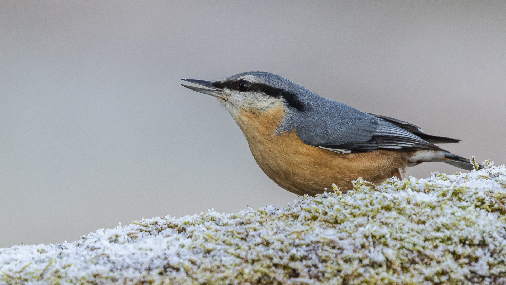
1. Need depth of the nuthatch bird @ (x=321, y=134) from the camera. A rough figure will do.
18 centimetres
2. Before I do anything, I need to know how wide the nuthatch bird @ (x=321, y=134) is. A rough figure will do.
4 centimetres
3. Can u tell how long the nuthatch bird @ (x=321, y=134) is
A rough figure will do.
13 centimetres
